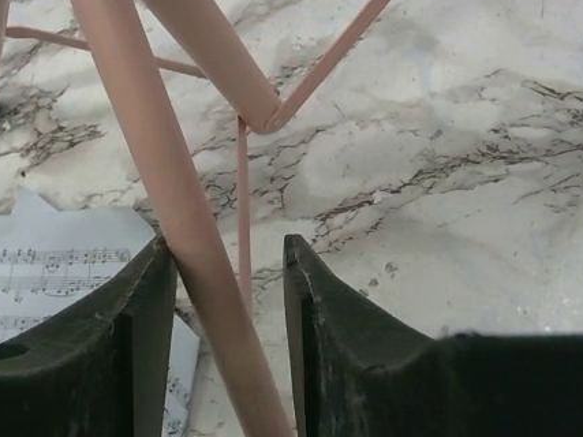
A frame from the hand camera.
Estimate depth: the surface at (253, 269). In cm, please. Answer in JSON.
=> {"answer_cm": 29.2}
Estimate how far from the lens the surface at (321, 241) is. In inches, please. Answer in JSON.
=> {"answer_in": 11.2}
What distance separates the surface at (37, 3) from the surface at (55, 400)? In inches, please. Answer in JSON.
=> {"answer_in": 17.2}
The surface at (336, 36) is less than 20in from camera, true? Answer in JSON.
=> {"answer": true}
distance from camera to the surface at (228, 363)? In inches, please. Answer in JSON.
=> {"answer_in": 5.7}
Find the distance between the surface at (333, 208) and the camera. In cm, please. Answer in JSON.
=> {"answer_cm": 28.8}
